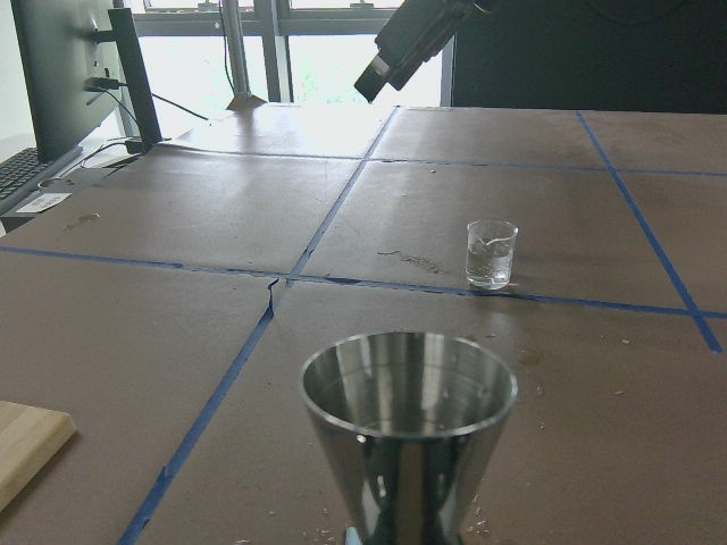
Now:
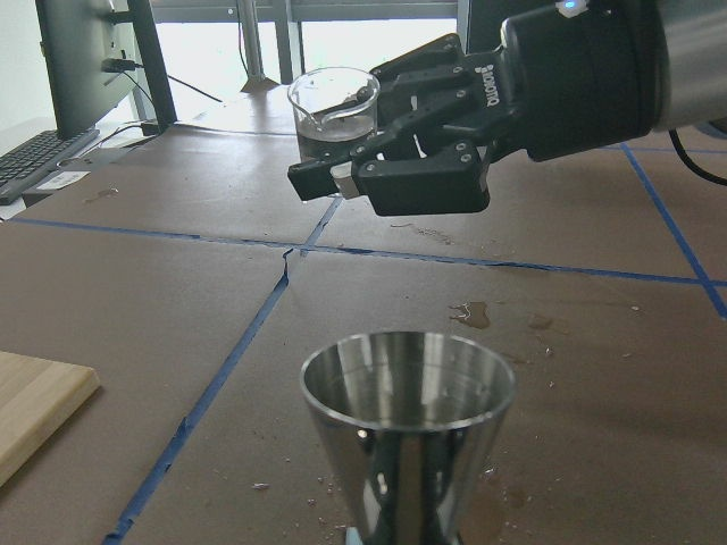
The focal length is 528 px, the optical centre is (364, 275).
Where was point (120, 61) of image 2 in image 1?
[104, 80]
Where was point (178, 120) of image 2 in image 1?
[163, 140]
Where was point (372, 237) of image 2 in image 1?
[359, 266]
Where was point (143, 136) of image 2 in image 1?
[128, 154]
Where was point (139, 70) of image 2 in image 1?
[122, 89]
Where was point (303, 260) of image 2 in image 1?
[289, 291]
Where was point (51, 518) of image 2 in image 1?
out of view
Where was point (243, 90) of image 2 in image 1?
[229, 108]
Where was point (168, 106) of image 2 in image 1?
[152, 124]
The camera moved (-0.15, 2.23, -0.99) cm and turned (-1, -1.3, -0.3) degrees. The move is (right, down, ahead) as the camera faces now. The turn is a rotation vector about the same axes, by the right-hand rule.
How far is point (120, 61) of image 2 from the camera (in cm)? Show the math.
In image 1: (104, 80)
Lens distortion: small
Without the rotation = (104, 80) rotated by (1, 1.3, 0.3) degrees = (118, 70)
Parallax in y = 70 - 61 = 9 px, too small to triangulate
Depth by eye ≈ 103.0 cm
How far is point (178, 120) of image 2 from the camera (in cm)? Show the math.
In image 1: (163, 140)
Lens distortion: small
Without the rotation = (163, 140) rotated by (1, 1.3, 0.3) degrees = (176, 130)
Parallax in y = 130 - 120 = 10 px
Pixels from centre = 130 - 275 = -145 px
Depth = (focal length * move down - pixels from centre * move ahead) / parallax = (528 * 2.23 - (-145) * (-0.99)) / 10 = (1177.44 - 143.55) / 10 = 1033.89 / 10 = 103.4 cm
